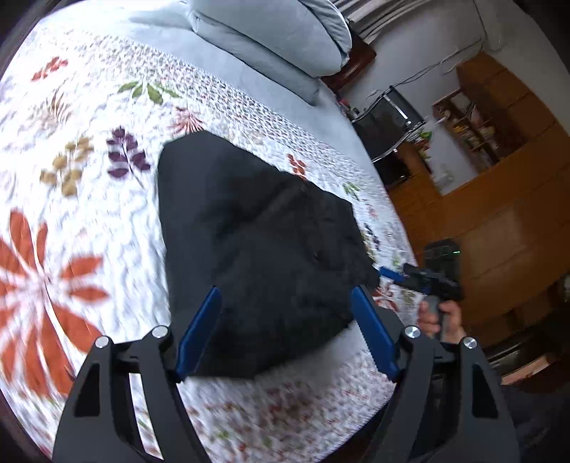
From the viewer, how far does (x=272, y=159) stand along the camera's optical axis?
43.1cm

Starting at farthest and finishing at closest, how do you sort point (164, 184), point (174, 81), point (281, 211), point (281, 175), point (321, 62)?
1. point (321, 62)
2. point (174, 81)
3. point (281, 175)
4. point (281, 211)
5. point (164, 184)

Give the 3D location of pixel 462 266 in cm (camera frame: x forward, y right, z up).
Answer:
(134.4, 143.8, -25.9)

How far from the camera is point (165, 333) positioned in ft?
0.225

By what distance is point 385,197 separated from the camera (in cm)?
92.3

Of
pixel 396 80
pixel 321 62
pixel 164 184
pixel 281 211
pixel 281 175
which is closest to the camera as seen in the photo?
pixel 164 184

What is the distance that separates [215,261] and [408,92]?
8.886 feet

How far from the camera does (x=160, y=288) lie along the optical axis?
16.7 centimetres

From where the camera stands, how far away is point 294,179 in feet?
0.898

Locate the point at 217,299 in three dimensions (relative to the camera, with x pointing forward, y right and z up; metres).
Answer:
(0.108, -0.036, -0.034)

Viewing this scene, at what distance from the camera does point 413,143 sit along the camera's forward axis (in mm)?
2215

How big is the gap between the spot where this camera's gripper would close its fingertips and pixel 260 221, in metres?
0.086

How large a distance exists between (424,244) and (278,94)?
1.669 m

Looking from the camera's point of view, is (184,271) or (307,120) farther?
(307,120)

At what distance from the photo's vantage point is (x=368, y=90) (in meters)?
1.765

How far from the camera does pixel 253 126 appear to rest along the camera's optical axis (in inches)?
17.44

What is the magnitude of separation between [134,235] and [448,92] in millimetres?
3204

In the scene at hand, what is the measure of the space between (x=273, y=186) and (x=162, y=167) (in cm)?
12.1

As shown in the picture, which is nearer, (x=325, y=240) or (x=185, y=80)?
(x=325, y=240)

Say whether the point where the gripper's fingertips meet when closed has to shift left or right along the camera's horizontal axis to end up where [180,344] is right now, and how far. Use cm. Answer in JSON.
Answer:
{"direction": "left", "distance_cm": 3.9}

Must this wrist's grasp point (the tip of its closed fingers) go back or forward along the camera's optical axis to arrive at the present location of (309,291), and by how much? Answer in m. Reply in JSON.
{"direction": "forward", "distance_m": 0.067}

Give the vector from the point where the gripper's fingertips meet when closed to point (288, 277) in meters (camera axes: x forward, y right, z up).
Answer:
(0.058, 0.002, -0.003)

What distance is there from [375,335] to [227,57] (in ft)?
2.629

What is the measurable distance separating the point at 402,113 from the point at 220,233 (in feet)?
5.088

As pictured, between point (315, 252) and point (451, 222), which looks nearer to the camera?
point (315, 252)

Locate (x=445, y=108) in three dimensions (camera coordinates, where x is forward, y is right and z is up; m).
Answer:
(1.820, 1.950, 1.552)

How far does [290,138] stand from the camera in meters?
0.541
